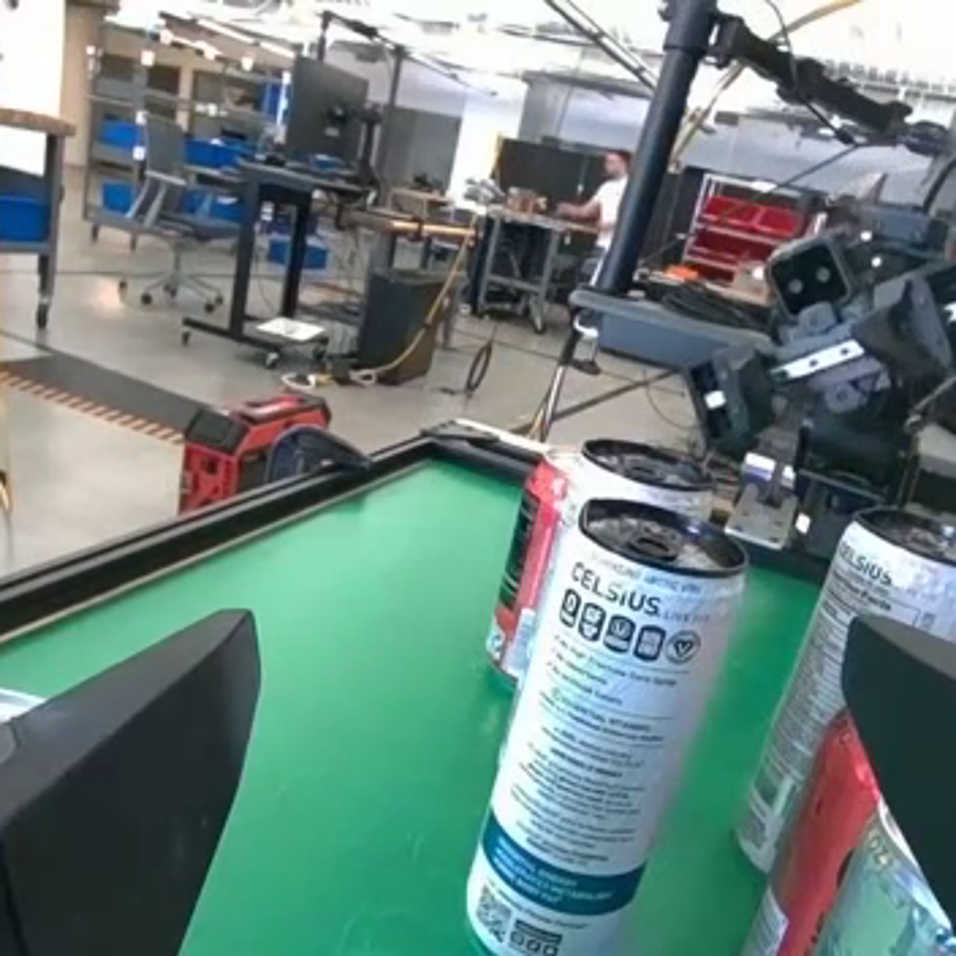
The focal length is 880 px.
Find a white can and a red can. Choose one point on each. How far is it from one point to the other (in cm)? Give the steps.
White can: at (639, 607), depth ≈ 24.4 cm
Red can: at (837, 805), depth ≈ 24.8 cm
Gap in the image plane ≈ 8.1 cm
Depth gap = 24.8 - 24.4 = 0.4 cm
Distance = sqrt(gap in the image plane^2 + depth gap^2) = sqrt(8.1^2 + 0.4^2) = 8.1 cm
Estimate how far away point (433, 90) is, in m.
4.525
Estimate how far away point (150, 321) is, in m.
4.056
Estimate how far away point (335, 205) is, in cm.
374.5
